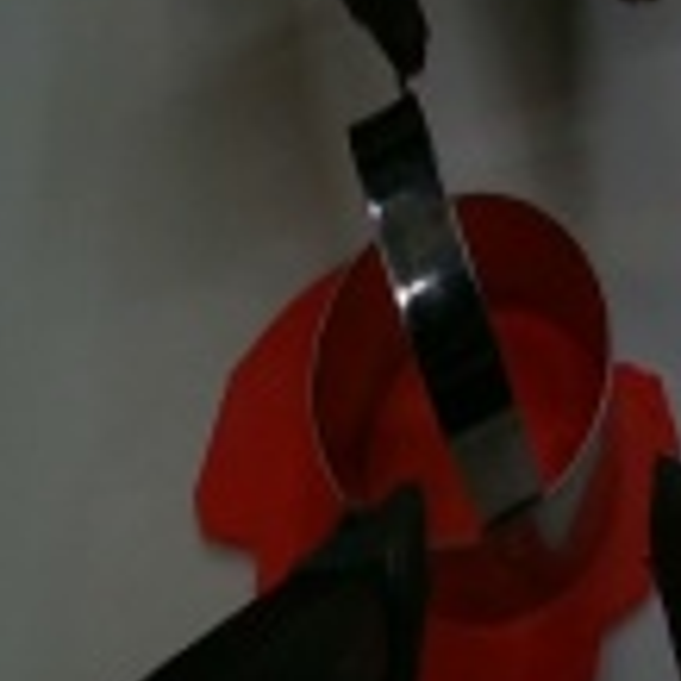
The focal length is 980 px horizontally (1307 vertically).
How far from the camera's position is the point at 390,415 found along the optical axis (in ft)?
0.709

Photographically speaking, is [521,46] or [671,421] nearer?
[671,421]

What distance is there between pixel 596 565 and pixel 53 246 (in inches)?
6.32

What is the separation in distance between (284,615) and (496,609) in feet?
0.308

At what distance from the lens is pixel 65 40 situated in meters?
0.308

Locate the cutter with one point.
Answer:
(490, 384)

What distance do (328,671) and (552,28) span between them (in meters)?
0.197

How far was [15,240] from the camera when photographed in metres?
0.279

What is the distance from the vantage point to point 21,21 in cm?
31.7

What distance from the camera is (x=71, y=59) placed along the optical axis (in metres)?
0.304

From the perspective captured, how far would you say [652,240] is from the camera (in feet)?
0.732

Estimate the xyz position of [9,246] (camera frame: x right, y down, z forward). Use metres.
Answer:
(-0.088, -0.019, 0.279)

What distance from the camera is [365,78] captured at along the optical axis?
10.60 inches

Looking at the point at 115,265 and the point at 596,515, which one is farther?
the point at 115,265

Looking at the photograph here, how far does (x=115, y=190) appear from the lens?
27.7 centimetres

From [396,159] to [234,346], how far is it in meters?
0.108

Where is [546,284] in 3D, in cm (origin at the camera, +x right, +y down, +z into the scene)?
(4.4, -0.9, 20.7)
